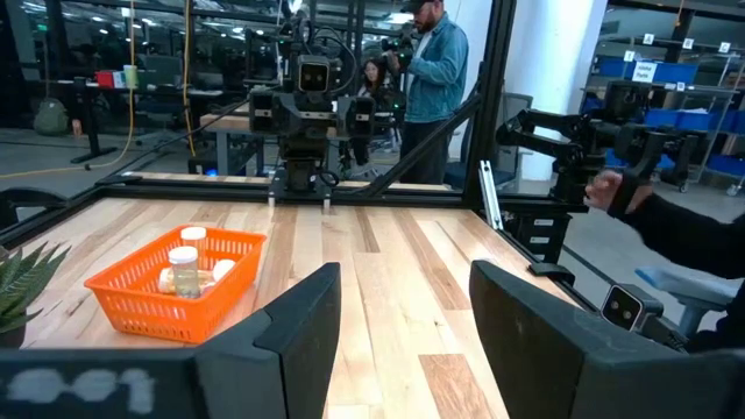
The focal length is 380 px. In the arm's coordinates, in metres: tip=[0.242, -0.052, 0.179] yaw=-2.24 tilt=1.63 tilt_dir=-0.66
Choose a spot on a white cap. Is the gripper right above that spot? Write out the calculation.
White cap: at (184, 255)
Going straight down, the gripper lands: below the picture
Gap right in the picture ~ -0.190 m
Gap up in the picture ~ 0.243 m
Picture right, in the arm's axes = (cos(yaw), sin(yaw)) = (cos(-2.24), sin(-2.24)) = (-0.620, -0.784)
Picture up, in the arm's axes = (-sin(yaw), cos(yaw)) = (0.784, -0.620)
Move = gap right * picture right + gap up * picture up = -0.190 * (-0.620, -0.784) + 0.243 * (0.784, -0.620) = (0.308, -0.002) m
New position = tip + move = (0.242, -0.052) + (0.308, -0.002) = (0.550, -0.054) m
Length of the move = sqrt(0.308**2 + (-0.002)**2) = 0.308 m
Lined up (within 0.02 m)? 0.308 >= 0.02, so no
